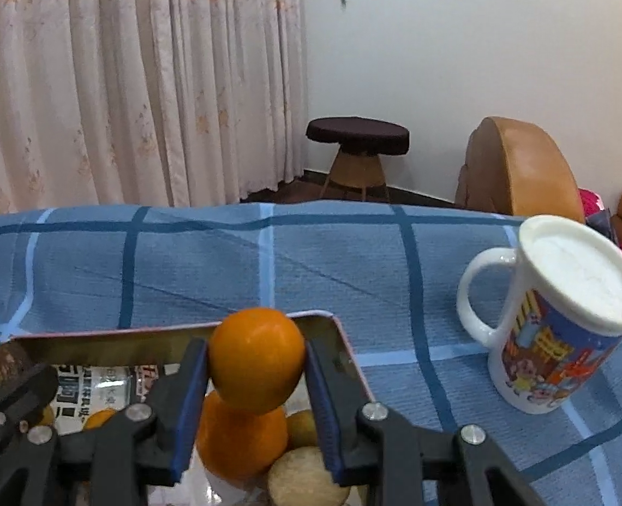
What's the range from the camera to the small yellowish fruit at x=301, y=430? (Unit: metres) 0.136 m
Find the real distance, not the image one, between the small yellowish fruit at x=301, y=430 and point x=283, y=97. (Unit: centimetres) 220.2 cm
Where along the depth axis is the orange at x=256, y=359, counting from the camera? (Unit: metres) 0.100 m
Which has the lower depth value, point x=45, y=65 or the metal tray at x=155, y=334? the metal tray at x=155, y=334
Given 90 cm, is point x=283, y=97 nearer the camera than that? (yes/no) no
